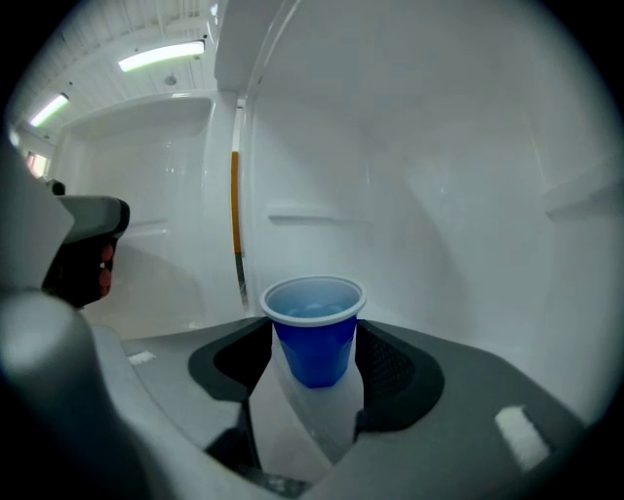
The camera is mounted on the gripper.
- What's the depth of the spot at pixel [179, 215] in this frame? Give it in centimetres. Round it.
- 45 cm
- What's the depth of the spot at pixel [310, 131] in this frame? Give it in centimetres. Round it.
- 51 cm
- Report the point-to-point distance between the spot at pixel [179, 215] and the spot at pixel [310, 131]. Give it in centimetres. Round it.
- 62 cm
